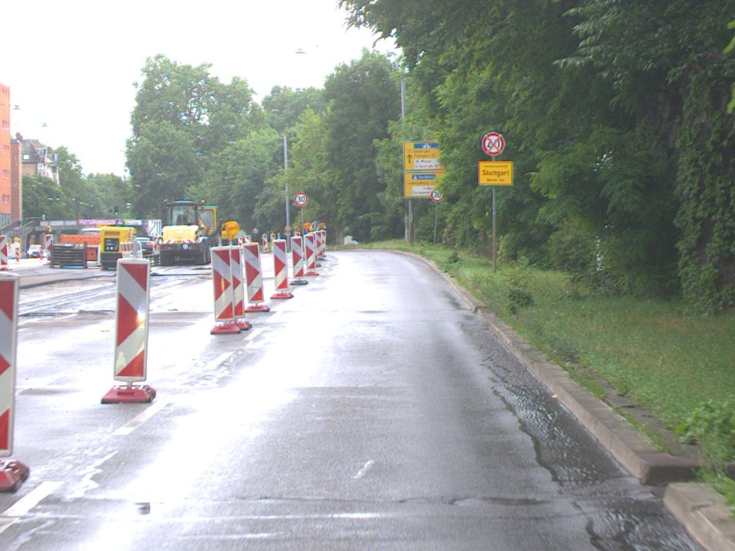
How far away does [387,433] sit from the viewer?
51.7 feet

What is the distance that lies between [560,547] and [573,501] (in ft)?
5.78

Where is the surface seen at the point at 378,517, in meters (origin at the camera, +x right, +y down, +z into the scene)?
(0.06, 1.27, 11.27)

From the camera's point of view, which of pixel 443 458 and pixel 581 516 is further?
pixel 443 458

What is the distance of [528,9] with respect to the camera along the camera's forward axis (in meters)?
39.9

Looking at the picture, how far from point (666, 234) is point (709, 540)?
23963 mm

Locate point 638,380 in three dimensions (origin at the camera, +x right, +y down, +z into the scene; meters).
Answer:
(2.31, 0.89, 18.01)

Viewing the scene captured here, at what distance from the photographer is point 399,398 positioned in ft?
62.0

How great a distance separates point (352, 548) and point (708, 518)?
6.01 feet

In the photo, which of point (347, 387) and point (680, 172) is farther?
point (680, 172)

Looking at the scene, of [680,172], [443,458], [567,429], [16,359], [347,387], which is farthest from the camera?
[680,172]

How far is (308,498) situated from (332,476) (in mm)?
1148

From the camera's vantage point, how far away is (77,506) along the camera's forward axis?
11929mm

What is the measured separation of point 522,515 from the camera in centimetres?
1139

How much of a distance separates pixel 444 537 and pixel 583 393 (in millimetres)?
7694

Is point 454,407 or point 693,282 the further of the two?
point 693,282

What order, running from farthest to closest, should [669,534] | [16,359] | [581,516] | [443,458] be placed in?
1. [443,458]
2. [16,359]
3. [581,516]
4. [669,534]

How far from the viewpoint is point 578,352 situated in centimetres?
2317

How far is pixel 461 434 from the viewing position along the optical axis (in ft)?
52.6

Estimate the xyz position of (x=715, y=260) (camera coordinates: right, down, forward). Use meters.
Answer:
(5.19, -0.22, 31.56)

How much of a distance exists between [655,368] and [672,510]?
358 inches

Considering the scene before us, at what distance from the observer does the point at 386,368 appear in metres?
23.0

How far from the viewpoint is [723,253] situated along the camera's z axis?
31.4 metres
